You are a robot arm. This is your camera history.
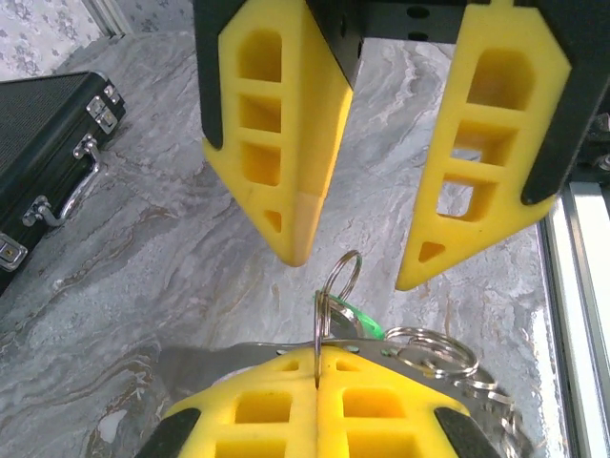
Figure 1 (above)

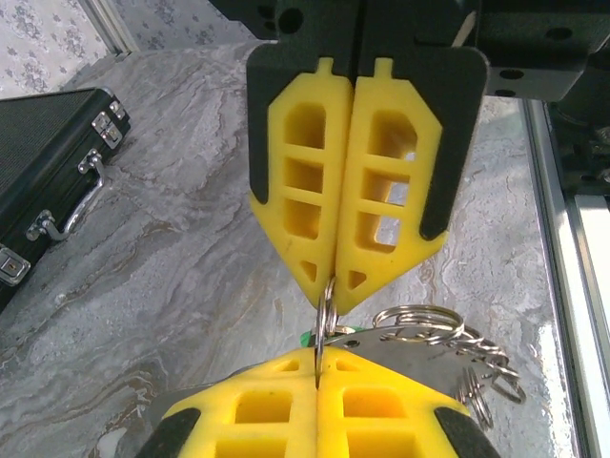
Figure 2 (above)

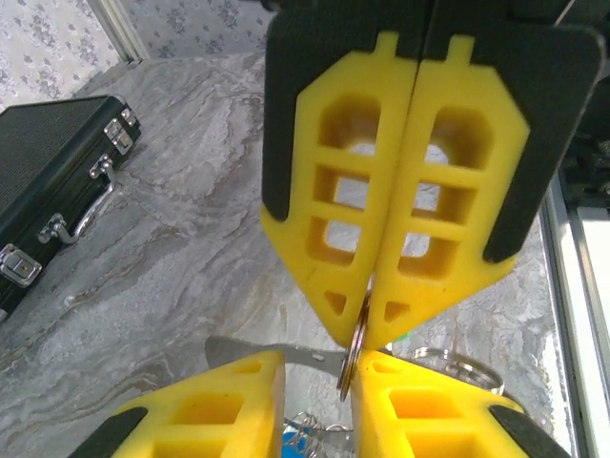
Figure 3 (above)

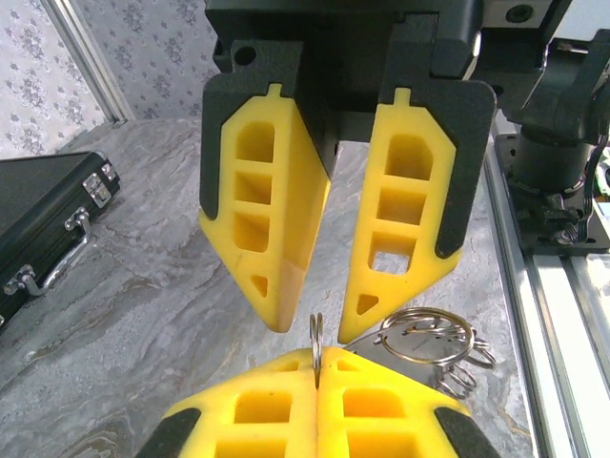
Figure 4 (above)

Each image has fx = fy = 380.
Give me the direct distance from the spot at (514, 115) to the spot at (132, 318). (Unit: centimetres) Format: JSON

{"result_cm": 40.0}

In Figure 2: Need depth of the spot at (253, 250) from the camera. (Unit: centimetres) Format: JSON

{"result_cm": 34.1}

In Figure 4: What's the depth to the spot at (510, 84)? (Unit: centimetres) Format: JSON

{"result_cm": 11.0}

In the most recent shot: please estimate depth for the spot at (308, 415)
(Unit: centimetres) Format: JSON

{"result_cm": 6.2}

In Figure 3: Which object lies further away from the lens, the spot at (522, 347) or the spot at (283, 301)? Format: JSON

{"result": "spot at (283, 301)"}

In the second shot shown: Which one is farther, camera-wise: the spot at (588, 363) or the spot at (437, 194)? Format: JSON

{"result": "spot at (588, 363)"}

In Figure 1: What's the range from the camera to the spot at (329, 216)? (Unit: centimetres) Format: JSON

{"result_cm": 33.9}

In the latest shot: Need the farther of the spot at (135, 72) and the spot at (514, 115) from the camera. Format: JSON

{"result": "spot at (135, 72)"}

